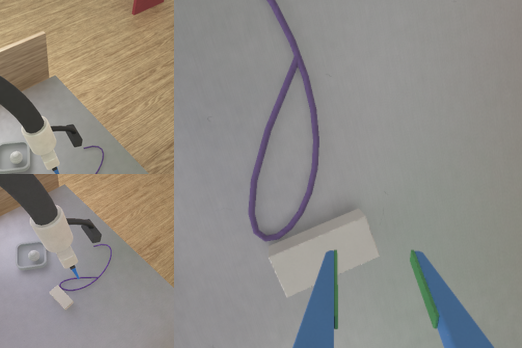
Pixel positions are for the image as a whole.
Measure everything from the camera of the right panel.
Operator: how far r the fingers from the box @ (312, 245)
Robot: 13.8 cm
